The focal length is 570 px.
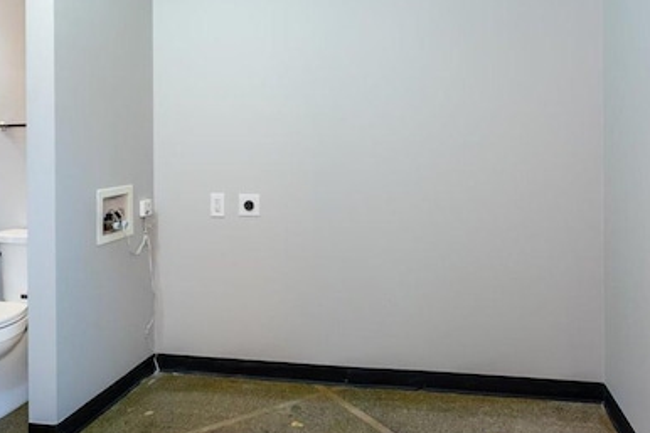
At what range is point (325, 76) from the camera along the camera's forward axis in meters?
2.90

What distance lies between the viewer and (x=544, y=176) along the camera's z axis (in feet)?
9.18

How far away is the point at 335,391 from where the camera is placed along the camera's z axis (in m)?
2.95

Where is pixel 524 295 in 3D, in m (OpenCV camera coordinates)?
(0.97, 0.38, 2.87)

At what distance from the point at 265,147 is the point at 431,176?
0.87 m

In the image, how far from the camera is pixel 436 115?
284cm

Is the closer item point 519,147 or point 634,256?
point 634,256

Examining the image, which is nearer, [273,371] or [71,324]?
[71,324]

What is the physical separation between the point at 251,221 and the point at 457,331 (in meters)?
1.19

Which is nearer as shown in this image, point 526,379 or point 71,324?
point 71,324

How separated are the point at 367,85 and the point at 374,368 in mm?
1454

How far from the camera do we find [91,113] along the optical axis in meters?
2.47

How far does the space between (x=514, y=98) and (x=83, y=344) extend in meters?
2.31

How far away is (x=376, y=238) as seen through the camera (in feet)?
9.66

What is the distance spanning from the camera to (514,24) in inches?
109

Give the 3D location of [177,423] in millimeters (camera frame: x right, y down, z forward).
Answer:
(-668, 931, 2562)

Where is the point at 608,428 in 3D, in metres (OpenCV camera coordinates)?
(1.23, 0.92, 2.60)

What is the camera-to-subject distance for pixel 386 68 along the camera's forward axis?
9.36 ft

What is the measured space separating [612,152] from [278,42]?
65.4 inches

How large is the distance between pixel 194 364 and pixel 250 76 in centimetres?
160

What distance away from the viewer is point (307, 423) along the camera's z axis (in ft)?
8.52
